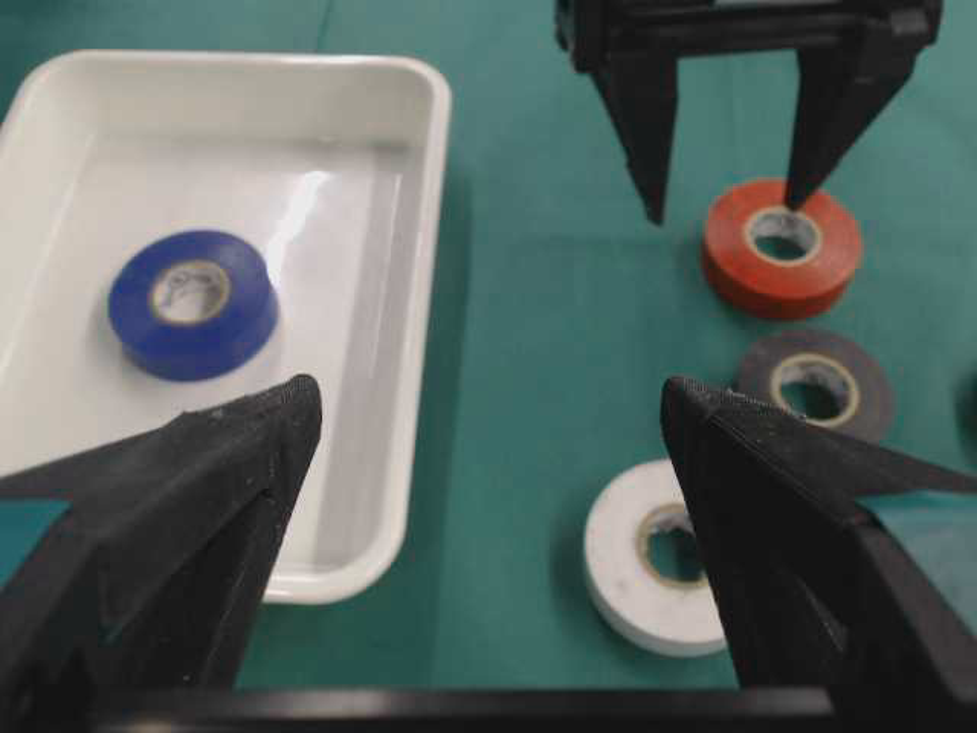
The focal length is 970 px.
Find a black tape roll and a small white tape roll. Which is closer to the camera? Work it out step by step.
Black tape roll: pixel (819, 359), depth ~ 43.4 cm
Small white tape roll: pixel (669, 617), depth ~ 37.1 cm
Comparison: 37.1 < 43.4
Answer: small white tape roll
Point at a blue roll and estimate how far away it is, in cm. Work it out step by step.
Position in the image: (191, 301)
Endpoints: (116, 332), (269, 280)
Span in the image = sqrt((269 - 116)**2 + (332 - 280)**2) = 162 px
Physical span ~ 7.3 cm
Distance = focal length * physical span / span in the image = 970 * 7.3 / 162 = 43.7 cm
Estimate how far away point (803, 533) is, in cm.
10.9
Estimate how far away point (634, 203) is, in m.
0.51
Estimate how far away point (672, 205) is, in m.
0.51
